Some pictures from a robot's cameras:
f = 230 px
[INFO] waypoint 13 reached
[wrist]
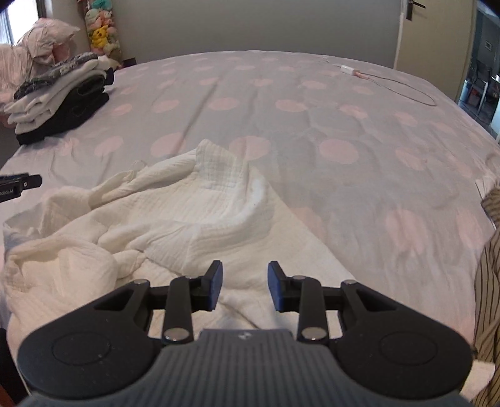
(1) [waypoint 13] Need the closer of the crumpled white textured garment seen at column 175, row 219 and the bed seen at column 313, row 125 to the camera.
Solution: crumpled white textured garment
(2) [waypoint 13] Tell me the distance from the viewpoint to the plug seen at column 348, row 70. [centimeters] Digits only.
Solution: 69.0
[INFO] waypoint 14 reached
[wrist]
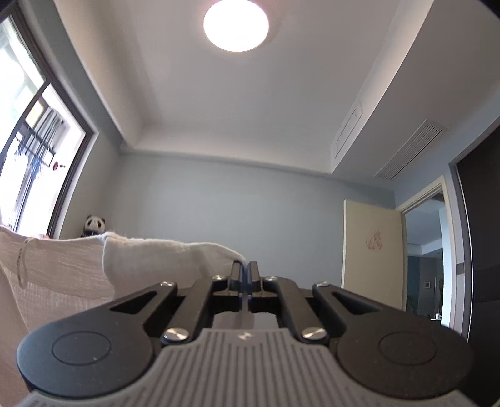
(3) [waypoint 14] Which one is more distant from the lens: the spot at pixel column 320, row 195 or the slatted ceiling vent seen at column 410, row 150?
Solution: spot at pixel column 320, row 195
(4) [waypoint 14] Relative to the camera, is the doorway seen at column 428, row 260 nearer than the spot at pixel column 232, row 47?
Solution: No.
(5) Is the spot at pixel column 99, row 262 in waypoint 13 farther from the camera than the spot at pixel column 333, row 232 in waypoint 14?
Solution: No.
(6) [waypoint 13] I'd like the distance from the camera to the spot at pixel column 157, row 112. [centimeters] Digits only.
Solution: 50.8
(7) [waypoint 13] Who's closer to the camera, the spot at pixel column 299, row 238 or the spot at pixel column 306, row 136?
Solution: spot at pixel column 299, row 238
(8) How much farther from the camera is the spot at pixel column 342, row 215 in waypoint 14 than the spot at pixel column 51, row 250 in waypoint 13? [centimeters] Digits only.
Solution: 227.3
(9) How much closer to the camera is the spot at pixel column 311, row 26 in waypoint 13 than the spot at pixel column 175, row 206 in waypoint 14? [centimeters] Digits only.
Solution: 111.5
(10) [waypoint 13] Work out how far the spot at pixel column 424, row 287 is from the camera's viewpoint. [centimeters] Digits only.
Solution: 21.0
